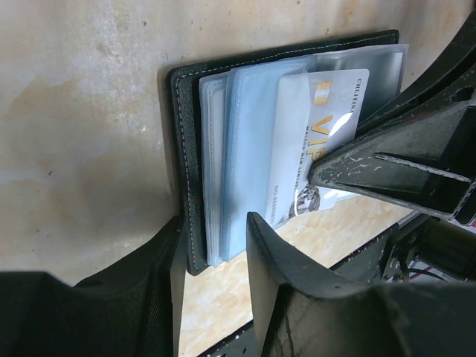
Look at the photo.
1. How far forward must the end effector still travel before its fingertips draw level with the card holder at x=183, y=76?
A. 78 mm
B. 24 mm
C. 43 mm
B
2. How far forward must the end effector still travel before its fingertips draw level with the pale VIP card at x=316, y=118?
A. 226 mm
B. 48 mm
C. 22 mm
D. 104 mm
B
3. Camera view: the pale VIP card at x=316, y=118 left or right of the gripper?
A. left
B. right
B
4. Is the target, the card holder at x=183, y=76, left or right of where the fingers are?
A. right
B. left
B
